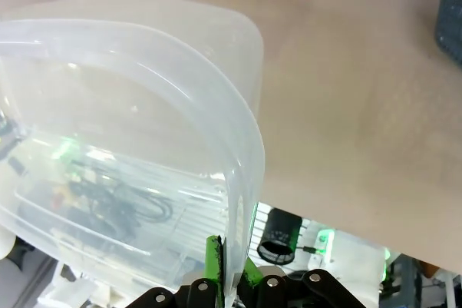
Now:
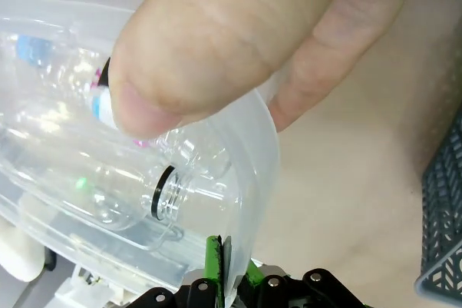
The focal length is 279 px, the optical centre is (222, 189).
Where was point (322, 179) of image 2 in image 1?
[330, 48]
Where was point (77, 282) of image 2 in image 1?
[59, 281]
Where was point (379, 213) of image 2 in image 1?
[401, 89]
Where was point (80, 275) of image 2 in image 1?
[62, 273]
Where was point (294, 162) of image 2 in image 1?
[296, 31]
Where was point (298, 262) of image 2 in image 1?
[313, 188]
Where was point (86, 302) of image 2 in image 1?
[67, 299]
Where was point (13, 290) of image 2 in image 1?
out of view
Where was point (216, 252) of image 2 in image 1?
on the gripper
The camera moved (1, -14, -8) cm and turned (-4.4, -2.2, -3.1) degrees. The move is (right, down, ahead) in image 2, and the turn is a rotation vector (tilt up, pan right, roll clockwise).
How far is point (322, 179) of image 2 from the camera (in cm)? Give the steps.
Same point in image 1: (330, 48)
Lens distortion: too large to triangulate
Depth ~ 30.4 cm
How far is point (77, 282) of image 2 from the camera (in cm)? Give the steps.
Same point in image 1: (59, 281)
Lens distortion: too large to triangulate
Depth ~ 100.3 cm
